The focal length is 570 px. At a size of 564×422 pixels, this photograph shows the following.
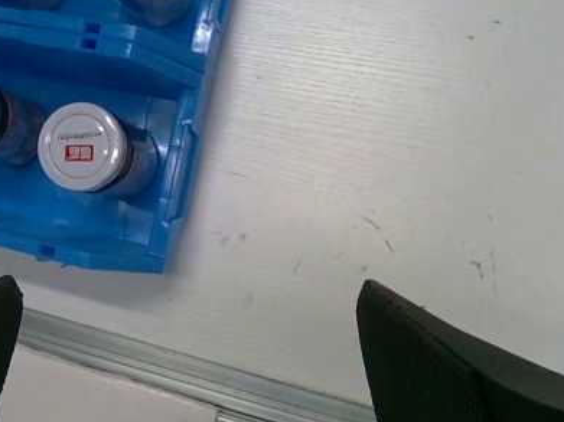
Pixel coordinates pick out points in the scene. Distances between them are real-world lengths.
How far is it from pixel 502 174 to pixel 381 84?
116mm

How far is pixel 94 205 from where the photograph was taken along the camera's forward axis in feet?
1.550

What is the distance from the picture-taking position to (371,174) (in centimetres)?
46.1

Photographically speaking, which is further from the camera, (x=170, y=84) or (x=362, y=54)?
(x=362, y=54)

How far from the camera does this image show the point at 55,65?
0.425 m

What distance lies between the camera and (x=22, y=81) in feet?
1.574

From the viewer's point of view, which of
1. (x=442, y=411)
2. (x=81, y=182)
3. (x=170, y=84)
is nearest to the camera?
(x=442, y=411)

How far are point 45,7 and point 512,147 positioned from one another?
1.309ft

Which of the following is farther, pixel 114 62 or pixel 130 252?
pixel 130 252

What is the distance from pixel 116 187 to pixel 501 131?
0.296 m

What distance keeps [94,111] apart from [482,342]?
1.086ft

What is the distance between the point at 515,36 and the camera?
457mm

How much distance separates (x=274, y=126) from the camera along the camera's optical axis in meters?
0.467

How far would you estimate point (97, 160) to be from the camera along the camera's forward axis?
1.228 ft

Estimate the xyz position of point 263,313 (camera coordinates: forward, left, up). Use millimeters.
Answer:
(464, 16, -84)

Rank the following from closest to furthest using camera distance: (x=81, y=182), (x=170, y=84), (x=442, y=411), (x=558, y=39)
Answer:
(x=442, y=411) < (x=81, y=182) < (x=170, y=84) < (x=558, y=39)

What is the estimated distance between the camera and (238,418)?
463mm

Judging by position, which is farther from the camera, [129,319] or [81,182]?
[129,319]

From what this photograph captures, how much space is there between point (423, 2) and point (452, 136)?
0.108 m

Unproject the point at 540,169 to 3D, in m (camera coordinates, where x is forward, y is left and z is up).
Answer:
(0.454, -0.194, 0.031)

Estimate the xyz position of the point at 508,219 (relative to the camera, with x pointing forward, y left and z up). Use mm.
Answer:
(455, -171, -7)

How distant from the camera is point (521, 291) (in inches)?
17.83

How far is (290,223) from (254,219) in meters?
0.030
